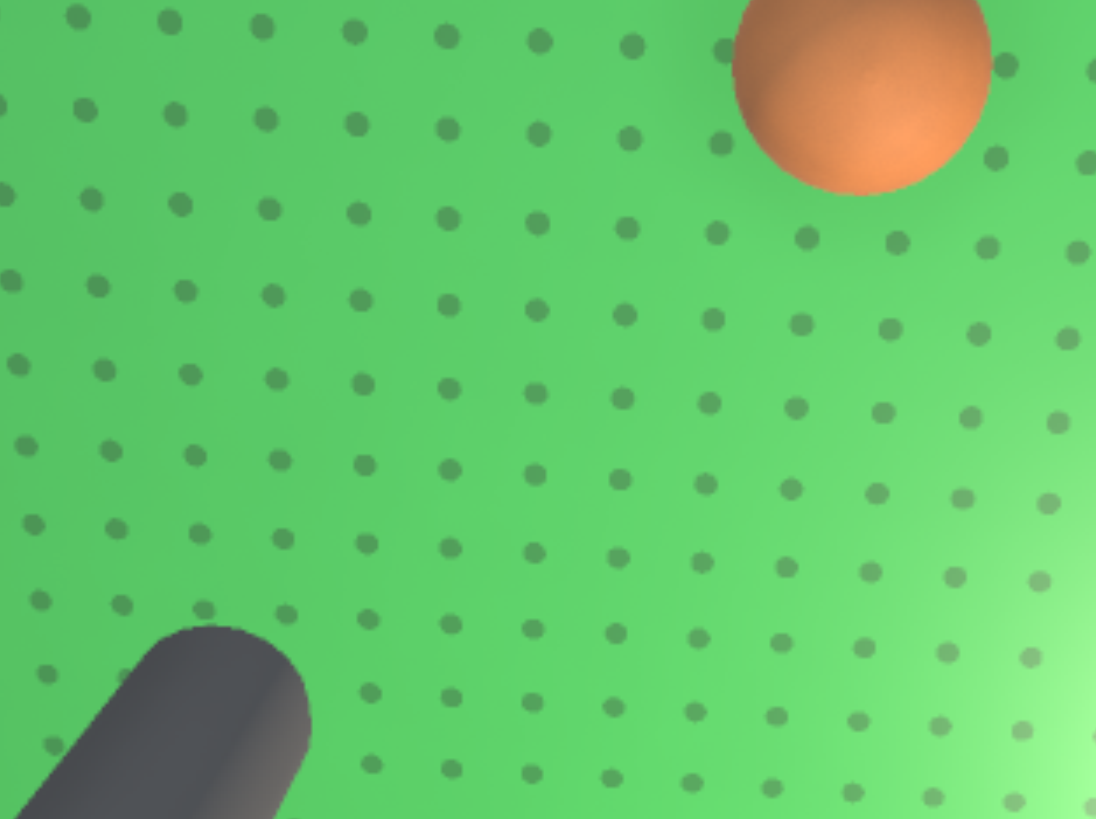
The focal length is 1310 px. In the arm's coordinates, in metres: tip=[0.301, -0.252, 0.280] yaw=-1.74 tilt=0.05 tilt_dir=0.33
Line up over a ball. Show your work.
Ball: pixel (863, 64)
Spot straight below the gripper: (769, 142)
Gap right in the image ≈ 0.023 m
Gap up in the image ≈ 0.029 m
Image right, in the arm's axes = (cos(yaw), sin(yaw)) = (cos(-1.74), sin(-1.74)) = (-0.168, -0.986)
Image up, in the arm's axes = (-sin(yaw), cos(yaw)) = (0.986, -0.168)
Move = gap right · image right + gap up · image up = 0.023 · (-0.168, -0.986) + 0.029 · (0.986, -0.168) = (0.025, -0.028) m
Target = tip + move = (0.301, -0.252) + (0.025, -0.028) = (0.326, -0.280) m
Length of the move = √(0.025² + (-0.028)²) = 0.038 m
Lined up to begin with (within 0.02 m)? 0.038 ≥ 0.02, so no
